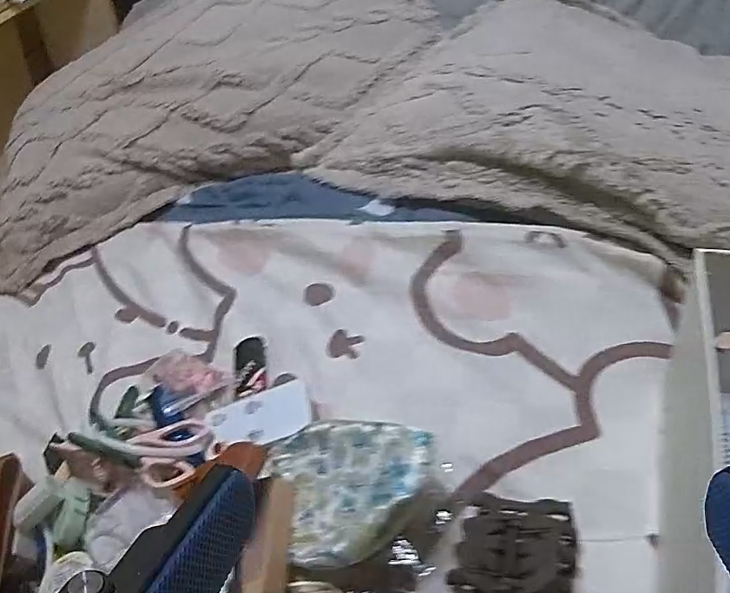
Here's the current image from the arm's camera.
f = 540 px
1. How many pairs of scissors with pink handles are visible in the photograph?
One pair
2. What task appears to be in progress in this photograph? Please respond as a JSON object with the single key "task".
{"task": "sorting or tidying assorted small items on a bed"}
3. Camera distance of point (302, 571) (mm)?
260 millimeters
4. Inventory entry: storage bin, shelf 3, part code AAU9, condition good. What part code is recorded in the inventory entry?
AAU9
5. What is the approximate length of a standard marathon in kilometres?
About 42.2 kilometres
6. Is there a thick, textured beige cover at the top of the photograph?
Yes, a thick, textured beige cover lies across the top of the photograph.
